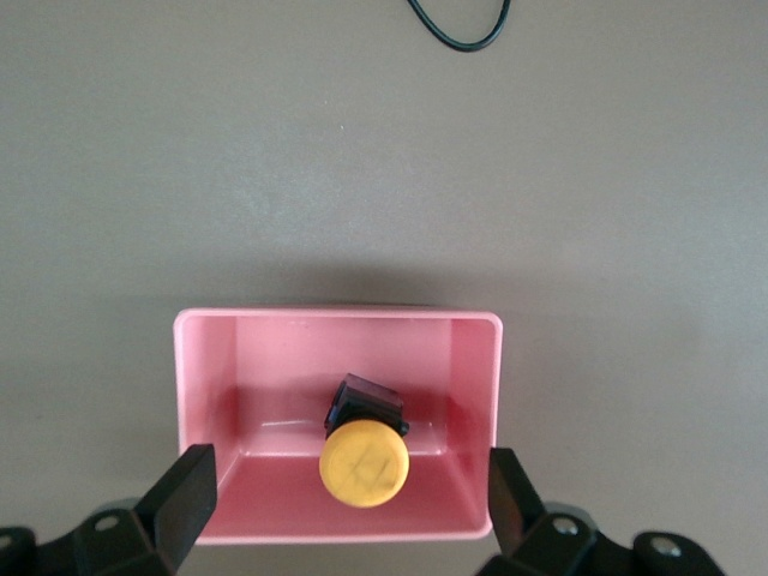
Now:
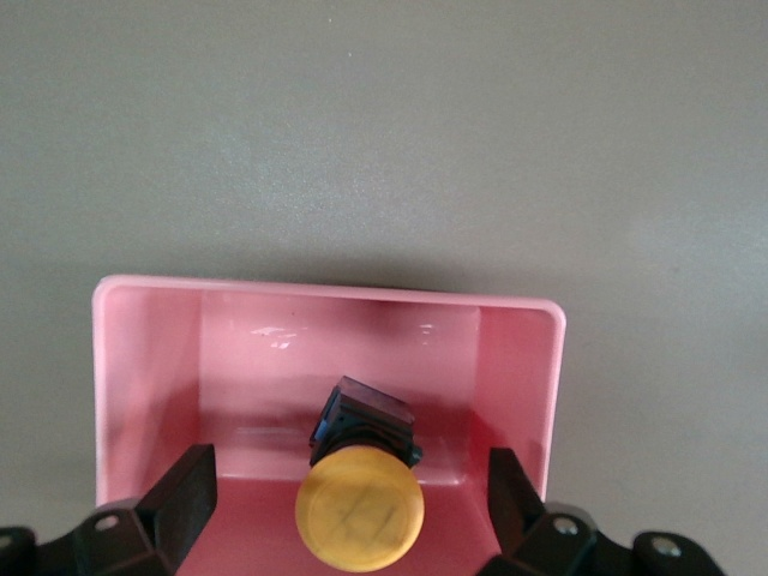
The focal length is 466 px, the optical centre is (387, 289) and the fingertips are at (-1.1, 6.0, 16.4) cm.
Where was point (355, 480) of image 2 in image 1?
[360, 442]
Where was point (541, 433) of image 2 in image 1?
[491, 408]
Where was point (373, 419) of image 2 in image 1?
[372, 403]
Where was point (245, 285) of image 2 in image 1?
[272, 311]
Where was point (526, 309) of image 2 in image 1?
[475, 319]
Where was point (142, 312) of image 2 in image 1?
[201, 333]
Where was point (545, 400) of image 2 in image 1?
[492, 384]
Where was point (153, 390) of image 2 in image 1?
[211, 388]
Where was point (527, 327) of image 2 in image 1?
[477, 332]
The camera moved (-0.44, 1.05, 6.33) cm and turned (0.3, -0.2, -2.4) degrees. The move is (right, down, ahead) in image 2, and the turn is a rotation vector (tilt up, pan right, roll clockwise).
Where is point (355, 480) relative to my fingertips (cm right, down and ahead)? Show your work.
Match in image 1: (360, 442)
Lens distortion: small
Corrected for the turn = (360, 442) rotated by (-0.3, 0.2, 2.4) degrees = (355, 443)
Parallax in y = 443 - 480 = -37 px
Pixels from centre = 443 - 289 = 154 px
Depth = (focal length * move down - pixels from centre * move ahead) / parallax = (466 * 1.05 - 154 * 6.33) / (-37) = (489.3 - 974.82) / (-37) = -485.52 / (-37) = 13.1 cm
Right of the camera = (x - centre x) * depth / focal length = (355 - 387) * 13.1 / 466 = -0.9 cm
Down from the camera = (y - centre y) * depth / focal length = (480 - 289) * 13.1 / 466 = 5.4 cm
Offset = (right, down, depth) - fingertips = (-0.9, 5.4, 13.1) - (-1.1, 6.0, 16.4) = (0.2, -0.6, -3.3) cm
Between the fingers? maybe
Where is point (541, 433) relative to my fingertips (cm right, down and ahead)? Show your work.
Match in image 1: (491, 408)
Lens distortion: small
Corrected for the turn = (491, 408) rotated by (-0.3, 0.2, 2.4) degrees = (488, 415)
Parallax in x = 488 - 541 = -53 px
Pixels from centre = 488 - 387 = 101 px
Depth = (focal length * move right - pixels from centre * move ahead) / parallax = (466 * (-0.44) - 101 * 6.33) / (-53) = (-205.04 - 639.33) / (-53) = -844.37 / (-53) = 15.9 cm
Right of the camera = (x - centre x) * depth / focal length = (541 - 387) * 15.9 / 466 = 5.3 cm
Down from the camera = (y - centre y) * depth / focal length = (433 - 289) * 15.9 / 466 = 4.9 cm
Offset = (right, down, depth) - fingertips = (5.3, 4.9, 15.9) - (-1.1, 6.0, 16.4) = (6.4, -1.1, -0.5) cm
Between the fingers? no
